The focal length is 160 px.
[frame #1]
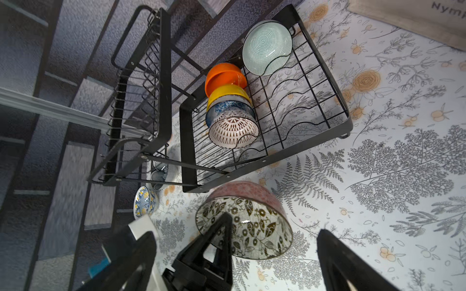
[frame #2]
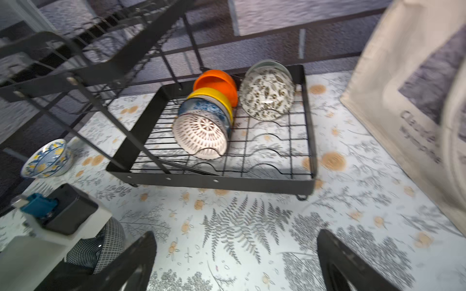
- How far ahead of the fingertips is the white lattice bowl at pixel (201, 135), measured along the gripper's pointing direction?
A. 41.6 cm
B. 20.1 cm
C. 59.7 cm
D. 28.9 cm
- D. 28.9 cm
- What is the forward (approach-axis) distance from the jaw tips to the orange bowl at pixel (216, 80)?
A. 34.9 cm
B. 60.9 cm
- A. 34.9 cm
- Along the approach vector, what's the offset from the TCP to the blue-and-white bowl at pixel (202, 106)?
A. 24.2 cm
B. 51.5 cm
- A. 24.2 cm
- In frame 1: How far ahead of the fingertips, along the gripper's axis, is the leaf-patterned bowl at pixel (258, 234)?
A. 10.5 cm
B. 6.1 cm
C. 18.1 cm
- A. 10.5 cm
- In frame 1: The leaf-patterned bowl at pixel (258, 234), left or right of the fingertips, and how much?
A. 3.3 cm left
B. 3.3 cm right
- B. 3.3 cm right
